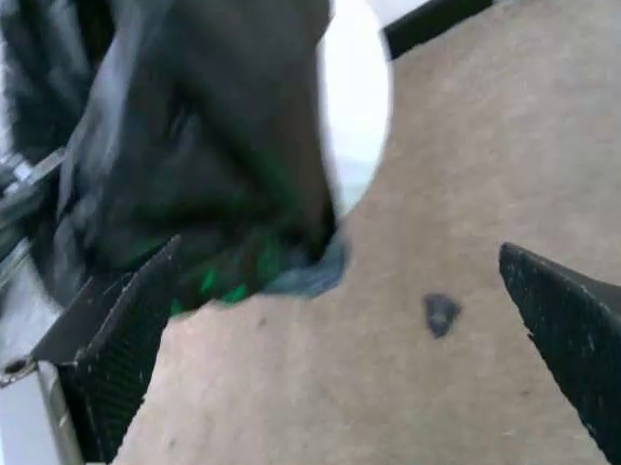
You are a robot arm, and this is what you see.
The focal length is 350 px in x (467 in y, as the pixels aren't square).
Prompt: Find the depth of the point at column 449, row 175. Report lengths in mm. Just the number.
Response: 508

Prompt: What distance is there between the point at column 342, row 338 and the point at column 412, row 134? Report lengths in mm. Just the number.
Response: 263

Prompt: What's the depth to the point at column 412, row 134? Report lengths in mm. Just the number.
Response: 560

Prompt: Which is the far one, the point at column 342, row 338 or the point at column 564, row 464?
Response: point at column 342, row 338

